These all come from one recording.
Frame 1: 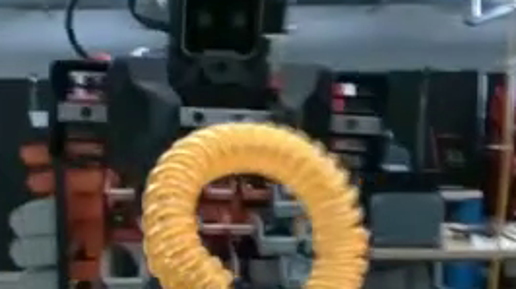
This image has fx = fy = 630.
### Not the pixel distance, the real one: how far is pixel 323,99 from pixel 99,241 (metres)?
approx. 2.35 m

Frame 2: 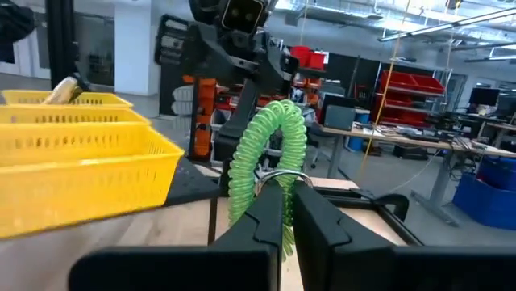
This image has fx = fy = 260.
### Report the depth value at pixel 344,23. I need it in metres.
approx. 4.58 m

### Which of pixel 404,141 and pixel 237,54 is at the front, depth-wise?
pixel 237,54

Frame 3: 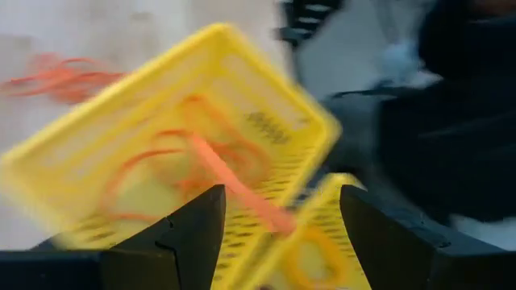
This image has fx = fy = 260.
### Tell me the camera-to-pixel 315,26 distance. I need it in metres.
approx. 0.75 m

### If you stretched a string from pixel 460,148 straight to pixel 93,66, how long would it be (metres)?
approx. 0.72 m

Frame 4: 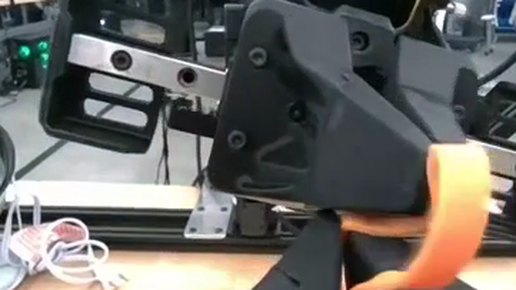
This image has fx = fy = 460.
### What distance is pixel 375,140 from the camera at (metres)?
approx. 0.09 m

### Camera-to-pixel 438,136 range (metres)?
approx. 0.09 m

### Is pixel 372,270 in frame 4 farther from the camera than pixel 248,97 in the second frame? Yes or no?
no

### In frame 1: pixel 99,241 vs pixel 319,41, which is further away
pixel 319,41

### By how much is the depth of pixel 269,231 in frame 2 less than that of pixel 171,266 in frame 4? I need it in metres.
0.47 m

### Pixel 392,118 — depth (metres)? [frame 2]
approx. 4.59 m

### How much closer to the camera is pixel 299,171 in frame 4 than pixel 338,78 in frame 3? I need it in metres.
1.64 m

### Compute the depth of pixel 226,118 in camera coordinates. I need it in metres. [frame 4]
approx. 0.13 m

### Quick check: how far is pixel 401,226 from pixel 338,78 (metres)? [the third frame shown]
approx. 1.84 m

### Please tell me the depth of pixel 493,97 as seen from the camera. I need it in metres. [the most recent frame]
approx. 0.16 m

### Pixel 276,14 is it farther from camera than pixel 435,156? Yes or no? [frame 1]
no

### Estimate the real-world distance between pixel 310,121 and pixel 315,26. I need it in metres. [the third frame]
approx. 0.66 m

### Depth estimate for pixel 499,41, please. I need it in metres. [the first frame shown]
approx. 5.32 m

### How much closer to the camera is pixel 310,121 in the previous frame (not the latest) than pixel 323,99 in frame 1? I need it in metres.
0.14 m

